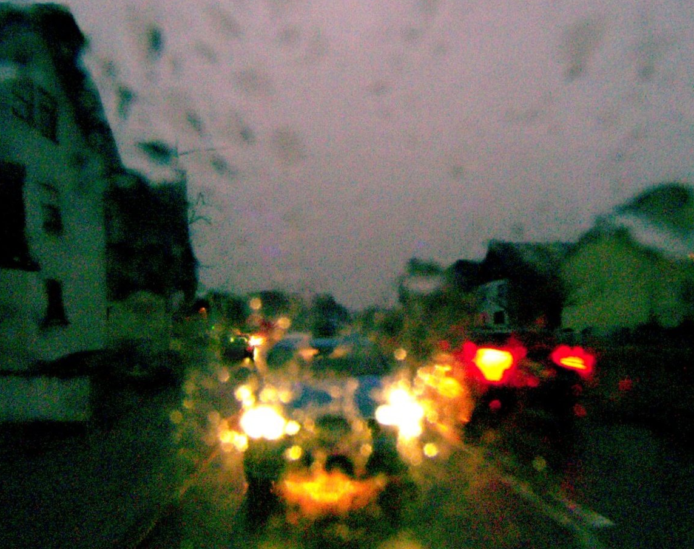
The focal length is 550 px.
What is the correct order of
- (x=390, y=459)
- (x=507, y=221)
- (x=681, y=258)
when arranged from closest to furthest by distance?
(x=390, y=459) < (x=681, y=258) < (x=507, y=221)

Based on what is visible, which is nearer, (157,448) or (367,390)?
(367,390)

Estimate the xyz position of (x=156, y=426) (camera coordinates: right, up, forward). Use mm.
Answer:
(-3494, -2791, 9894)

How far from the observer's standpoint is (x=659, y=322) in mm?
37193

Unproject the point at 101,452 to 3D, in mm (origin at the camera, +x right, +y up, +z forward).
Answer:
(-3512, -2549, 7644)

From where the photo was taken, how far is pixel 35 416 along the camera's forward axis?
794cm

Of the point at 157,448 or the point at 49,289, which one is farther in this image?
the point at 49,289

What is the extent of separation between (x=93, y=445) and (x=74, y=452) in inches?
12.3

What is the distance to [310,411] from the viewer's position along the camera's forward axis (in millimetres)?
5361

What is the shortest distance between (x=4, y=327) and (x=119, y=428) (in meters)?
3.83

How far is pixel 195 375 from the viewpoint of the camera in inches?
863

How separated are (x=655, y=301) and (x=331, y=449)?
37.8 metres

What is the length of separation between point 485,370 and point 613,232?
37373mm

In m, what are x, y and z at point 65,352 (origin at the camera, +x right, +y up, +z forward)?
(-8.78, -2.45, 17.03)

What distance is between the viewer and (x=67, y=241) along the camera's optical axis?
17.8m

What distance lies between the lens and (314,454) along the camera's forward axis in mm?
5017

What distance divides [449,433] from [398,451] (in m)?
3.83

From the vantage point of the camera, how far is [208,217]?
20548 millimetres

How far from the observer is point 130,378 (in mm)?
15894

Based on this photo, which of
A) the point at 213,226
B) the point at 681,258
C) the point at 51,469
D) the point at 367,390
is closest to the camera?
the point at 367,390

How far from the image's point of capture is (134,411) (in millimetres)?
11529

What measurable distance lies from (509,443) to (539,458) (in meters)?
0.53

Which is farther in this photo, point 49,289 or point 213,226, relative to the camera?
point 213,226
